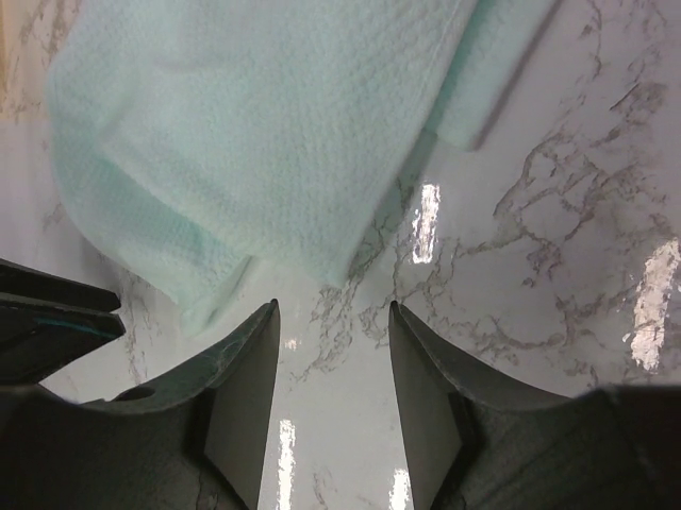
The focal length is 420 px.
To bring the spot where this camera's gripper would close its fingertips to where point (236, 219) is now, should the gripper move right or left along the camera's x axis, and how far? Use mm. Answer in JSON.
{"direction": "left", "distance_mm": 46}

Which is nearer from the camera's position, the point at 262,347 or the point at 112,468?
the point at 112,468

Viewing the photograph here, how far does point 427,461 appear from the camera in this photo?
8.9 centimetres

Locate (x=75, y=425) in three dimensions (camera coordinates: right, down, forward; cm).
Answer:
(-2.6, 1.7, 4.0)

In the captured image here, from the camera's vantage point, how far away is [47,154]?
313mm

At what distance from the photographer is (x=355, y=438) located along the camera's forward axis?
190 mm

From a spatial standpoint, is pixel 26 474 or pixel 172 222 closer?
pixel 26 474

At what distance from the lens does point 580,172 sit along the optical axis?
0.132 meters

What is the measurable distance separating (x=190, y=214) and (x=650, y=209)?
0.622ft

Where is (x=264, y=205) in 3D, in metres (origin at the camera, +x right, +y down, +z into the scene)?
(-0.033, -0.023, 0.186)

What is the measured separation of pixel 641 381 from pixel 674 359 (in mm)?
12

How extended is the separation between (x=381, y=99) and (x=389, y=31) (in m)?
0.023

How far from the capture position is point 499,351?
152mm

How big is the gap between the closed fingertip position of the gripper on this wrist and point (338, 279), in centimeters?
2.6

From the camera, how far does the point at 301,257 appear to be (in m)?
0.178

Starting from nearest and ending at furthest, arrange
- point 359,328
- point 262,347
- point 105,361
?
point 262,347 < point 359,328 < point 105,361

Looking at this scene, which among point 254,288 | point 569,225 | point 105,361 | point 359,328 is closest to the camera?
point 569,225

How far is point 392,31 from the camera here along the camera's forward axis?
0.149 meters

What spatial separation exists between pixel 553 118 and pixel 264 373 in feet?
0.397

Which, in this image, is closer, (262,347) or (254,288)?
(262,347)

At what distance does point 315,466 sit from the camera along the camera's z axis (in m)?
0.205

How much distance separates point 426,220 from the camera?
161 millimetres

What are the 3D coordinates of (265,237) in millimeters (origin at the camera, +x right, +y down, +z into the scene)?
(-32, -8, 185)

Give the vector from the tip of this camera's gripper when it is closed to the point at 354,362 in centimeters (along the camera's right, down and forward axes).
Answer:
(0.9, 2.7, 3.7)

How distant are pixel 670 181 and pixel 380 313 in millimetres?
108

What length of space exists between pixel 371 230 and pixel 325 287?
36 mm

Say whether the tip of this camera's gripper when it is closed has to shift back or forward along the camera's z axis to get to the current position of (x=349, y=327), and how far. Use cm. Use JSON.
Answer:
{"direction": "forward", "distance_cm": 3.6}
